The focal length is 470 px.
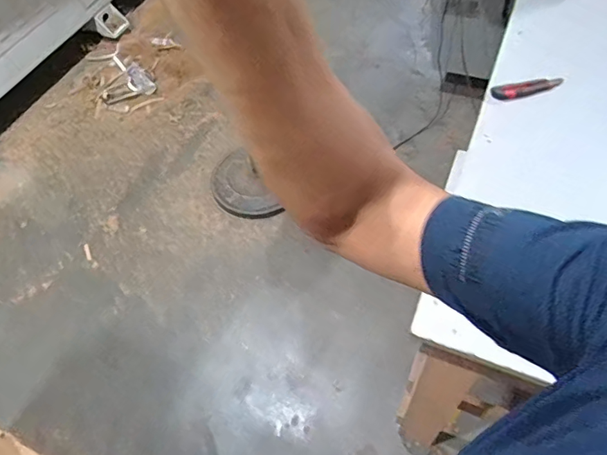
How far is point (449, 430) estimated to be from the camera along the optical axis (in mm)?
1455

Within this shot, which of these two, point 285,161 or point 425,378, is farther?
point 425,378

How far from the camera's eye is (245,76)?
221 mm

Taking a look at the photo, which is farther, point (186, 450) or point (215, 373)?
point (215, 373)

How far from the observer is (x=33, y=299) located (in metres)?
1.900

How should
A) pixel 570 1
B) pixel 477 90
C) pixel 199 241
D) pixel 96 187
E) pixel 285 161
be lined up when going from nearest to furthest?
pixel 285 161, pixel 570 1, pixel 199 241, pixel 96 187, pixel 477 90

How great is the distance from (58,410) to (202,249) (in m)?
0.750

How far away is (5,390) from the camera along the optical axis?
1.621 meters

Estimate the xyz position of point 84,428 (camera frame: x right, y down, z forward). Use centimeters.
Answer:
(-72.3, 66.5, 155.9)

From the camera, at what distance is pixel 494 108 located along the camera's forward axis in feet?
3.870

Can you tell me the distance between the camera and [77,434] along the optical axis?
5.072ft

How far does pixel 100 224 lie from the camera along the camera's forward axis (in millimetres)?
2074

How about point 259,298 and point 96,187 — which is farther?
point 96,187

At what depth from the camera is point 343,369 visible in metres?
1.614

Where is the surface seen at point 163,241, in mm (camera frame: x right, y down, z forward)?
(-585, 58, 1977)

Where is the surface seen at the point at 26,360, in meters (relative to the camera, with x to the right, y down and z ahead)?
(-0.996, 0.478, 1.699)

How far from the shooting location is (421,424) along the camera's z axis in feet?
4.791

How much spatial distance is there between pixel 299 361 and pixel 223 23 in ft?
5.135

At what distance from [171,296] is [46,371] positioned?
1.622ft

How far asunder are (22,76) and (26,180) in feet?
1.914

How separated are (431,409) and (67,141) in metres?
2.148

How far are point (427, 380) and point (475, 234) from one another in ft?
4.155

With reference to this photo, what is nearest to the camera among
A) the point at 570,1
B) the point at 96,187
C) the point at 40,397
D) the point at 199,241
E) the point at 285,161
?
the point at 285,161
